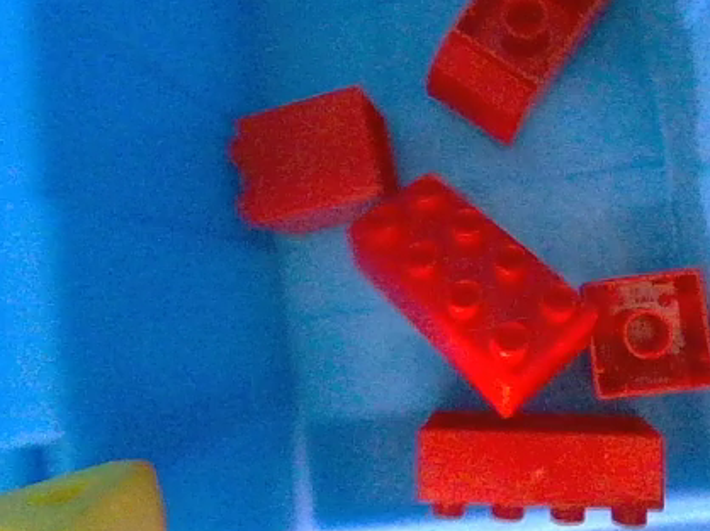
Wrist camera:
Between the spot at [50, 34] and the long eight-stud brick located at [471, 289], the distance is 11.0 cm.
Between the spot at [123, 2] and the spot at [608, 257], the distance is 14.7 cm.
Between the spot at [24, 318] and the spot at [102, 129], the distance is 4.2 cm.
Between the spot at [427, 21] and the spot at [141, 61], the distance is 9.8 cm.
